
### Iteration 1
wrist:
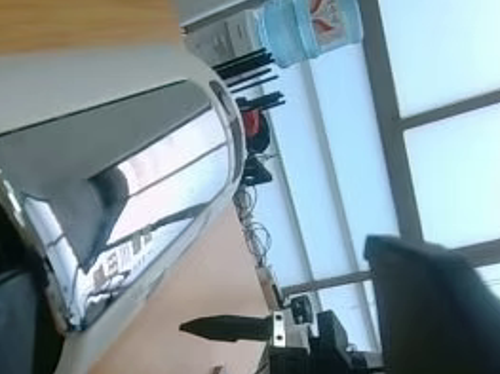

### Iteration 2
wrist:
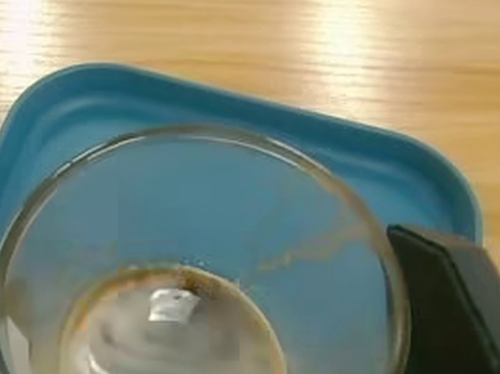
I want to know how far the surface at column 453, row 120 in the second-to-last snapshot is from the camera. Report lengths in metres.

2.44m

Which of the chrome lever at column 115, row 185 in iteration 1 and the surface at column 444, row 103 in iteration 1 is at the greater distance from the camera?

the surface at column 444, row 103 in iteration 1

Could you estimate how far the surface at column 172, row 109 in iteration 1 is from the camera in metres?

0.22m

